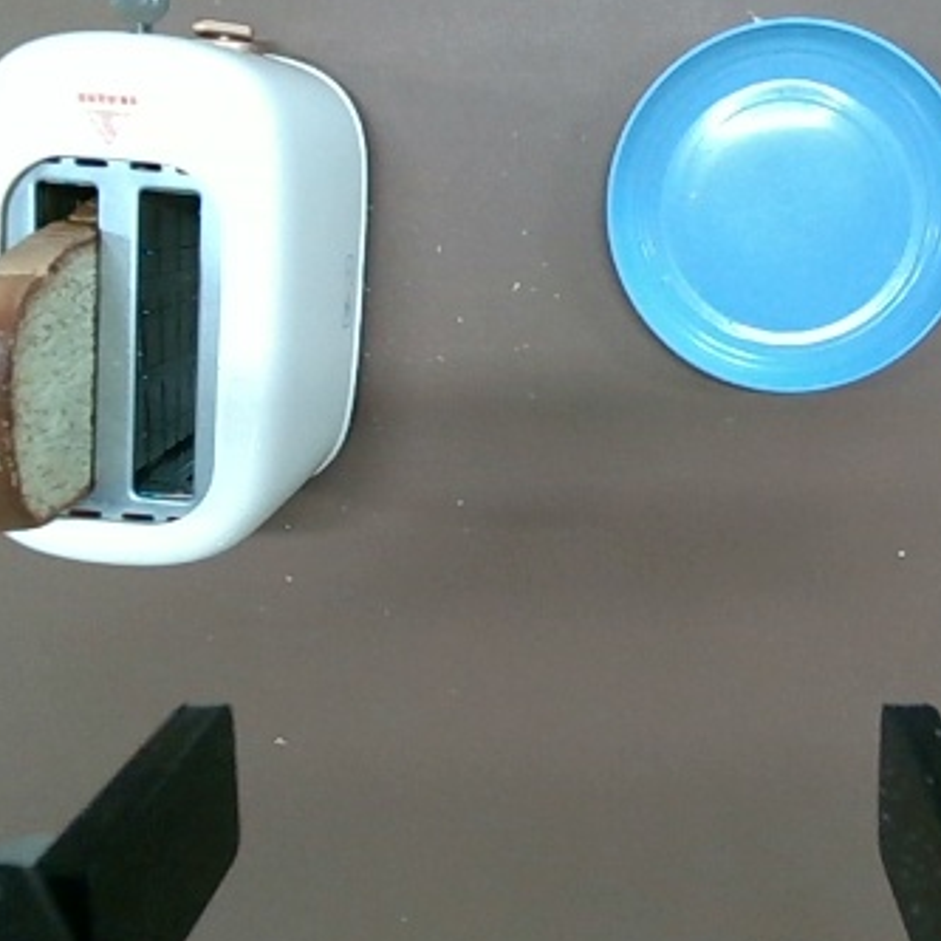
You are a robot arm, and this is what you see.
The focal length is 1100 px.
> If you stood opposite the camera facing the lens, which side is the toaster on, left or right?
right
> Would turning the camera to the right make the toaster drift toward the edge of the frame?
yes
